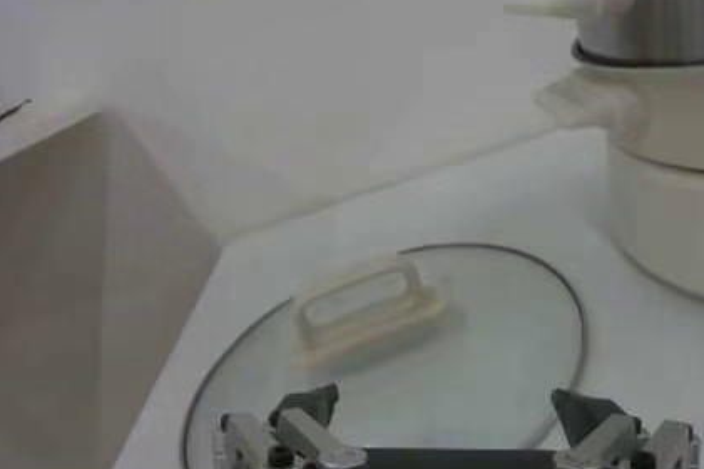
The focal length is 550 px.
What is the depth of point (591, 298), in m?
0.370
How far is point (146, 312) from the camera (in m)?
0.730
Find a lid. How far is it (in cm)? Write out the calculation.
Position in the image: (447, 354)
Opposite edges: (196, 396), (584, 327)
Size in pixels = sqrt((584 - 196)**2 + (396 - 327)**2) = 394 px
Actual size ~ 27.9 cm
Distance from the camera = focal length * actual size / size in pixels = 550 * 27.9 / 394 = 38.9 cm
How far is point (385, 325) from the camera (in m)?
0.361
